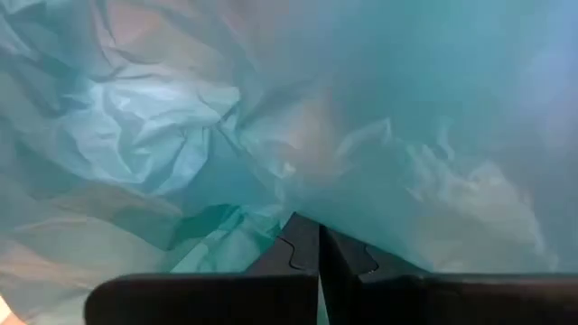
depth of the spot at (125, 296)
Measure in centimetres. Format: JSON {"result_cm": 3.4}
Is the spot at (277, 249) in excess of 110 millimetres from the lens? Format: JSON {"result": false}
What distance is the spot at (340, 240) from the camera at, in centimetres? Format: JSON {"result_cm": 7.3}
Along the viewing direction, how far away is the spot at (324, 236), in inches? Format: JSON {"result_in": 3.2}
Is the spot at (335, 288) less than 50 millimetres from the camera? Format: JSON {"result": false}
